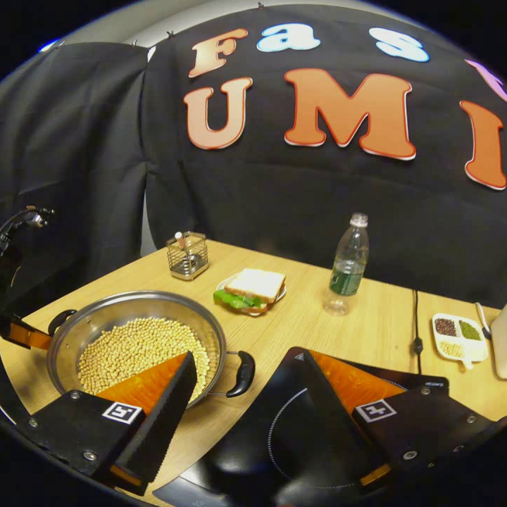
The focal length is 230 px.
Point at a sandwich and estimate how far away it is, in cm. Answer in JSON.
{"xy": [251, 291], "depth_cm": 42.4}
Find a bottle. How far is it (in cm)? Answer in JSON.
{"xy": [351, 259], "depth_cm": 36.8}
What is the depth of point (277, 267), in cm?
60.9
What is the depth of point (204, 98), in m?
0.558
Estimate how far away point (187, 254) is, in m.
0.509
